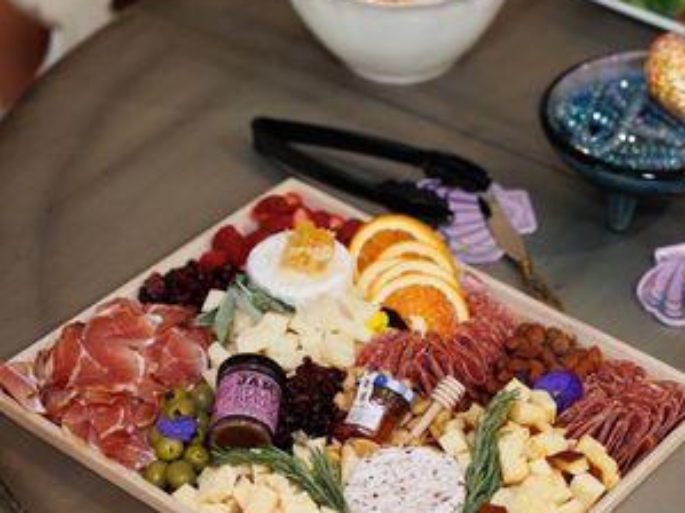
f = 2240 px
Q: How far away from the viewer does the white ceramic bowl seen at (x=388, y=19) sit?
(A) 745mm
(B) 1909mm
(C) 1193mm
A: B
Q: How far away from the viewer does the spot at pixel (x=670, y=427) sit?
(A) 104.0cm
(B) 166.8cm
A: B
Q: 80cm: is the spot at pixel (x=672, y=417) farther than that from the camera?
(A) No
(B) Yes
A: B
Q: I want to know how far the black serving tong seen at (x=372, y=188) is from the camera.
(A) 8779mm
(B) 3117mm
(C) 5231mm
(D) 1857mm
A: D
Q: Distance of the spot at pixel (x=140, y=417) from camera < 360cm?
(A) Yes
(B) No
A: A
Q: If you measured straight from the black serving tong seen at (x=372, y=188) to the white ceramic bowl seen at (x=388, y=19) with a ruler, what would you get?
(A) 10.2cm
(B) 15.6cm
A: B
